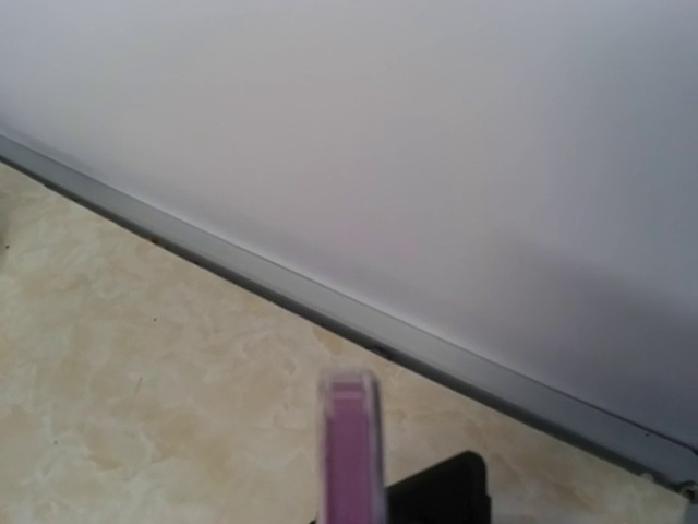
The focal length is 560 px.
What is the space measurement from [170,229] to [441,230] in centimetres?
22.2

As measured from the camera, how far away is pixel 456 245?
26.7cm

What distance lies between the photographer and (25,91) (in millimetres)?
412

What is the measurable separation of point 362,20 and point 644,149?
0.374 feet

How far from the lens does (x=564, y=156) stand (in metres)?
0.198

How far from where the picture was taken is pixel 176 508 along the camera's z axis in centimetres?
26.8

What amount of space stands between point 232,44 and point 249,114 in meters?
0.040

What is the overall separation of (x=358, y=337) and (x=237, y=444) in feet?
0.314

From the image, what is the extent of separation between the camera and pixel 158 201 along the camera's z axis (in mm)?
415

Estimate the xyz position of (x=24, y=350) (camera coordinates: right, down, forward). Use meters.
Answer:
(-0.210, 0.058, 0.334)

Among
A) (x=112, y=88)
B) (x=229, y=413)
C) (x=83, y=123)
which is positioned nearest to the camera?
(x=229, y=413)

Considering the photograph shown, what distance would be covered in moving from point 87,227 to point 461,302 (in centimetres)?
28.3

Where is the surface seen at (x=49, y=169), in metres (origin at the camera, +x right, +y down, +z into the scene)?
(-0.268, -0.085, 0.469)

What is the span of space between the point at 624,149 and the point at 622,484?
178 mm

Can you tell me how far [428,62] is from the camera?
0.664 feet

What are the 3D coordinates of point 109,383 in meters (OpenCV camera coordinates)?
(-0.141, 0.073, 0.316)

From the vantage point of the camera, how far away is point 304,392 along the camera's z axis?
30.6 cm

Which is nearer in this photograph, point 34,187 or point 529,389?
point 529,389

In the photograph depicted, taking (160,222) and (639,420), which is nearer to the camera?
(639,420)

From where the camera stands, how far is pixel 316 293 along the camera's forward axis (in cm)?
35.8

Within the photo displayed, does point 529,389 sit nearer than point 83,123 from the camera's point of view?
Yes

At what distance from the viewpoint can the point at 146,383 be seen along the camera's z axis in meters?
0.316

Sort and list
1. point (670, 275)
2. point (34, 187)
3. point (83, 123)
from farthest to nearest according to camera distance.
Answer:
point (34, 187)
point (83, 123)
point (670, 275)
